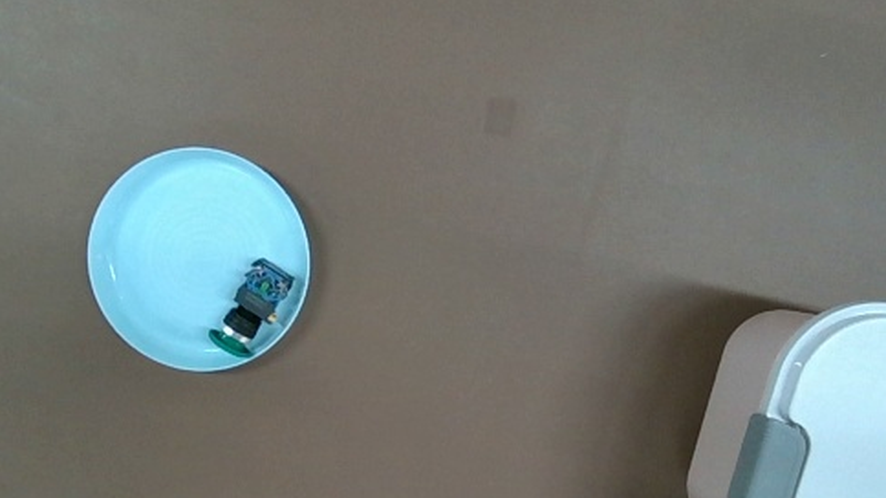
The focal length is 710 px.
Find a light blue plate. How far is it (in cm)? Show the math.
Pixel: (189, 216)
Edge pixels: (88, 259), (310, 259)
Apparent size = 310 - 88 = 222 px
Actual size ≈ 18.4 cm
Distance from the camera = focal length · actual size / apparent size = 710 · 18.4 / 222 = 58.8 cm
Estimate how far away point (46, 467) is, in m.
0.627
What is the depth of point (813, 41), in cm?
56.4
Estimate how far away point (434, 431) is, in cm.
61.2
